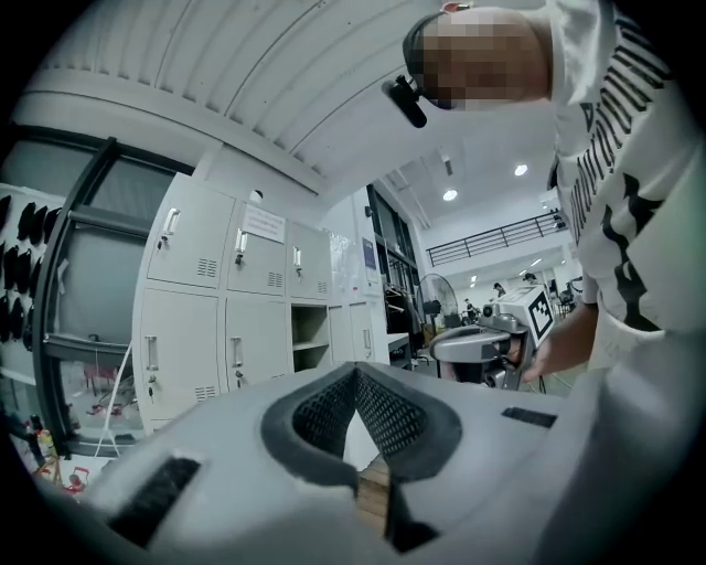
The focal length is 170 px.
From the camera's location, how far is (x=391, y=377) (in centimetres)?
8.3

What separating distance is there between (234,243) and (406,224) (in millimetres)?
6078

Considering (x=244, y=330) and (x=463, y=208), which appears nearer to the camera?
(x=244, y=330)

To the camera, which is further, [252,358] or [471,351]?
[252,358]

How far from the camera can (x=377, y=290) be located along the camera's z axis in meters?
2.370

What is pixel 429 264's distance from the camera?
5.956 m

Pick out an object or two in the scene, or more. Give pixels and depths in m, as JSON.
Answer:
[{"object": "lockers", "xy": [211, 321], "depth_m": 0.469}]

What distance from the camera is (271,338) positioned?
2.095ft

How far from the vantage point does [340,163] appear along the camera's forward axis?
5.317 ft

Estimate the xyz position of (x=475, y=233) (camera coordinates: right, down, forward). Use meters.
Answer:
(4.457, -1.700, 5.160)

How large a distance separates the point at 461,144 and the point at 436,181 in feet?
4.700

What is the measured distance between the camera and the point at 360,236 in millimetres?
2366

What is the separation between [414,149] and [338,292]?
141.4cm

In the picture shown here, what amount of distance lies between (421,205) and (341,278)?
19.054 feet

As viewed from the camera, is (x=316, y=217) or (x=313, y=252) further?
(x=316, y=217)

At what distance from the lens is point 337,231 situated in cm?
196.6

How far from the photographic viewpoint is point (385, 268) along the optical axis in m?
3.442

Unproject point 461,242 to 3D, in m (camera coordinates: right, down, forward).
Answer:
(3.998, -1.400, 5.463)
